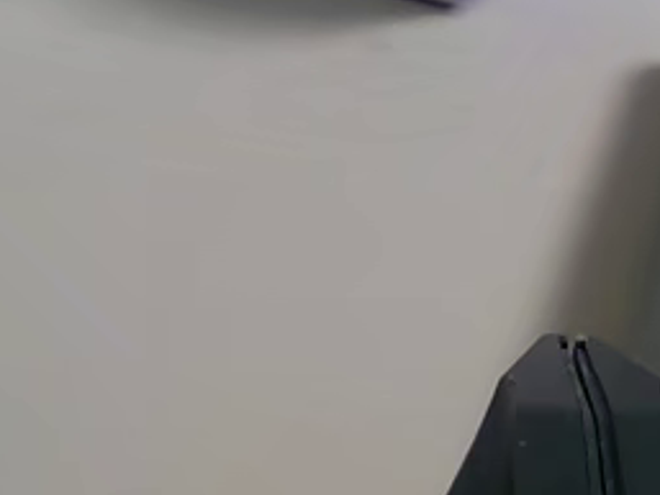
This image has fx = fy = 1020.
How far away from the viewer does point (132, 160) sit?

22.4cm

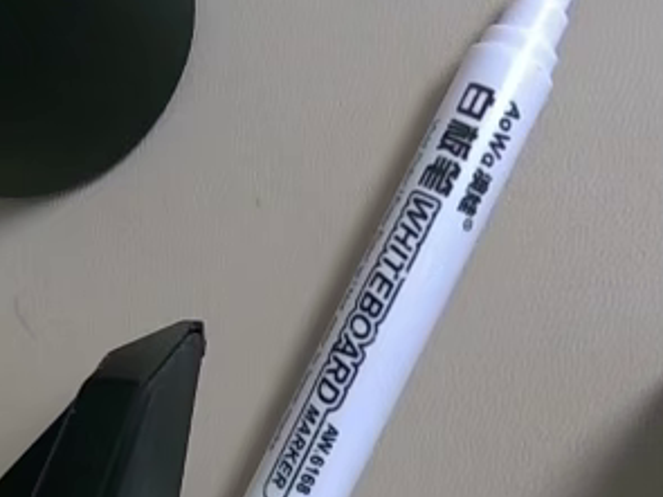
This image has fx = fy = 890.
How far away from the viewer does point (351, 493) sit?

13.3cm

